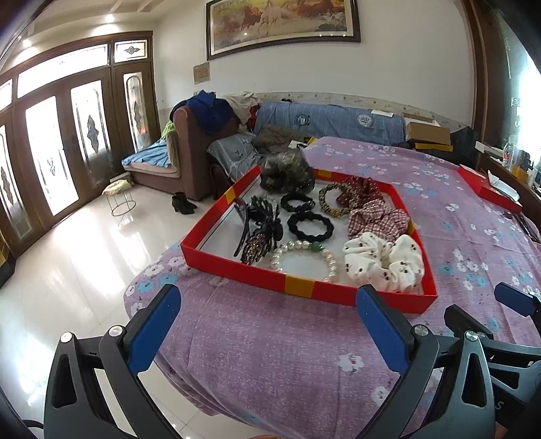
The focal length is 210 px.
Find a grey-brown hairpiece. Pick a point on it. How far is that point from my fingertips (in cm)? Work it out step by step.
Where the fingertips would meet: pixel (268, 279), depth ~ 13.1 cm
Grey-brown hairpiece: pixel (285, 172), depth ~ 30.8 cm
Ahead = object depth - fingertip depth = 30.8 - 13.1 = 17.7 cm
Right of the fingertips ~ 2.6 cm
Down from the fingertips ~ -11.5 cm
Distance = sqrt(ahead**2 + right**2 + down**2) = sqrt(17.7**2 + 2.6**2 + (-11.5)**2) = 21.3 cm
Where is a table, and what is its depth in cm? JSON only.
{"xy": [287, 354], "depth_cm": 13.7}
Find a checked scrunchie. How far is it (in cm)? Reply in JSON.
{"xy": [375, 220], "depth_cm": 24.3}
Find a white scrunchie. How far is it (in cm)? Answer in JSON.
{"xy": [385, 263], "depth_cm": 18.3}
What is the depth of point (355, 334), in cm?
14.9
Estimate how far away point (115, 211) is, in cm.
199.3
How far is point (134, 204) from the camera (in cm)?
208.3
